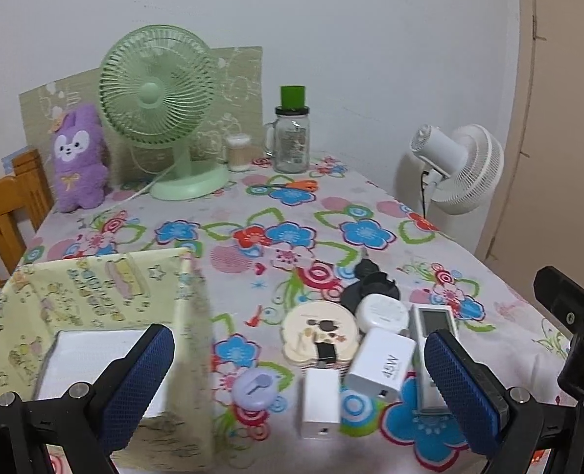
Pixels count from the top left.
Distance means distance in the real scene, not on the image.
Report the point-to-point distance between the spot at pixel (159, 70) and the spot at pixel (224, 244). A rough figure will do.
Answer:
The spot at pixel (224, 244) lies at a distance from the spot at pixel (159, 70) of about 289 mm.
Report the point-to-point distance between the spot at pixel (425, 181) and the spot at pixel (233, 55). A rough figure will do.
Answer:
The spot at pixel (233, 55) lies at a distance from the spot at pixel (425, 181) of about 602 mm.
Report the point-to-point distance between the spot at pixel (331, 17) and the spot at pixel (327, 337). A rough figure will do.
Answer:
The spot at pixel (327, 337) lies at a distance from the spot at pixel (331, 17) of about 723 mm.
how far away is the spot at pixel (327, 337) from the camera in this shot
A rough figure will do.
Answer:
Along the camera's viewing axis, the spot at pixel (327, 337) is 267 mm out.
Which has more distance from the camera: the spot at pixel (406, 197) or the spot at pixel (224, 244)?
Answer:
Of the pair the spot at pixel (224, 244) and the spot at pixel (406, 197), the one farther out is the spot at pixel (406, 197).
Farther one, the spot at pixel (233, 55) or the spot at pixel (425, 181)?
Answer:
In this photo, of the spot at pixel (233, 55) and the spot at pixel (425, 181), the more distant one is the spot at pixel (425, 181).
